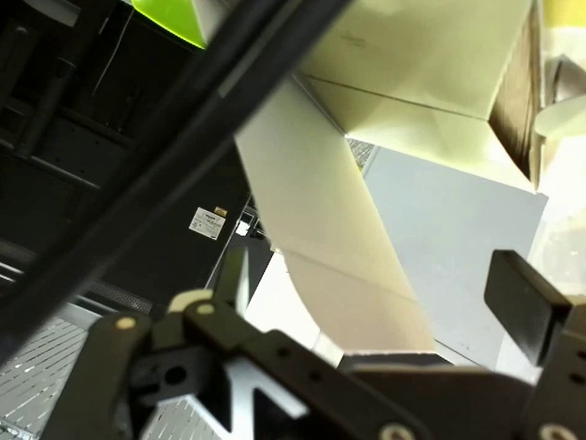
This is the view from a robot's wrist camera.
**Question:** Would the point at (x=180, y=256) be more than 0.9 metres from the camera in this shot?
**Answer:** Yes.

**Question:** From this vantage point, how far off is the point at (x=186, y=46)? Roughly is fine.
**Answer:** Estimated at 1.3 metres.

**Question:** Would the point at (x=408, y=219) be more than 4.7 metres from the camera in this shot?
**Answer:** No.

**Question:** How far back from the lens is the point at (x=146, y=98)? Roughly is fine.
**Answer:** Close to 1.3 metres.

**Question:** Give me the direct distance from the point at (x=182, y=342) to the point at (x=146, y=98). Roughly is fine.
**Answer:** Roughly 1.3 metres in a straight line.

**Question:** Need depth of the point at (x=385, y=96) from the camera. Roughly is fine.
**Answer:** It's about 0.2 metres away.

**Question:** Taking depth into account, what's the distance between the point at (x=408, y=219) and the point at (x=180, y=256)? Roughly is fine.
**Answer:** ~1.0 metres

